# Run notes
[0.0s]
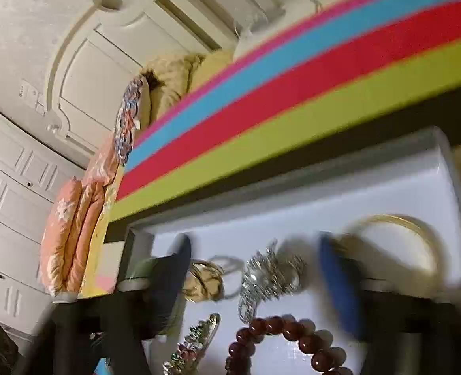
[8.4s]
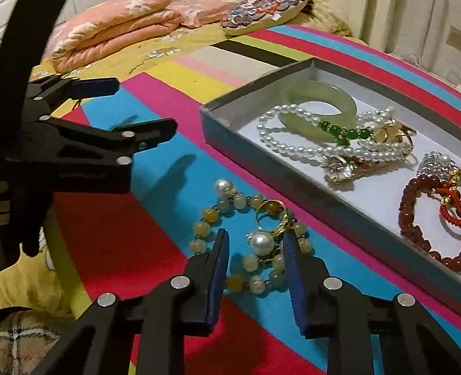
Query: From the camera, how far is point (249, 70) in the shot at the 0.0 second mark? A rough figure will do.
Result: Approximately 295 mm.
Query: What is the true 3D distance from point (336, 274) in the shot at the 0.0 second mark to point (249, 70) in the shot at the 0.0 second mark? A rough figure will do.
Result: About 282 mm apart.
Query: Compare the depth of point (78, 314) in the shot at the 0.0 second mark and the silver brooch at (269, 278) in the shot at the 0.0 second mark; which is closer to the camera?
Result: Point (78, 314) in the shot at the 0.0 second mark is closer to the camera.
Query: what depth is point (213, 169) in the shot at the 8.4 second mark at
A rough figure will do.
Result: Approximately 182 mm.
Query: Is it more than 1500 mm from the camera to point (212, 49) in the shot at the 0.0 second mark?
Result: no
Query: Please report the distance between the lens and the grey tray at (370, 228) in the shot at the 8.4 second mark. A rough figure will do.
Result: I'd say 114 mm.
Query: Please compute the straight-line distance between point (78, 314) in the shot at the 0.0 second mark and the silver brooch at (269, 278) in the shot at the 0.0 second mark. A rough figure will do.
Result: About 101 mm apart.
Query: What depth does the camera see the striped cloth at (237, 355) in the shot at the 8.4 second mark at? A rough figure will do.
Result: It's roughly 101 mm from the lens.
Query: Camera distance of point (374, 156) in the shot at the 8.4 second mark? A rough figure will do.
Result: It's 157 mm away.
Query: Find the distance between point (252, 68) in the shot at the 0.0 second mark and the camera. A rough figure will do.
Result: About 293 mm from the camera.
